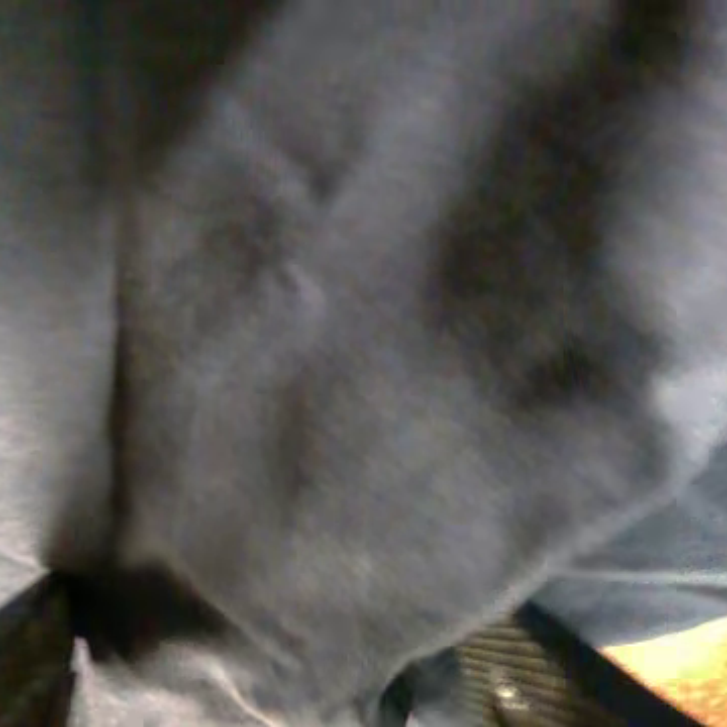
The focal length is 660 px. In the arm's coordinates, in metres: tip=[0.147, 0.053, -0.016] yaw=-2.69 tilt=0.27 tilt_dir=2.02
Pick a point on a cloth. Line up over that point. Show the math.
Cloth: pixel (291, 301)
Where the gripper would land: (281, 602)
Offset right in the picture ≈ 0.001 m
Offset up in the picture ≈ 0.051 m
Picture right, in the arm's axes = (cos(yaw), sin(yaw)) = (cos(-2.69), sin(-2.69)) = (-0.900, -0.436)
Picture up, in the arm's axes = (-sin(yaw), cos(yaw)) = (0.436, -0.900)
Move = offset right × picture right + offset up × picture up = 0.001 × (-0.900, -0.436) + 0.051 × (0.436, -0.900) = (0.021, -0.046) m
Target = tip + move = (0.147, 0.053) + (0.021, -0.046) = (0.168, 0.007) m
Length of the move = √(0.021² + (-0.046)²) = 0.051 m
Lined up before the move (within 0.02 m)? 0.051 ≥ 0.02, so no
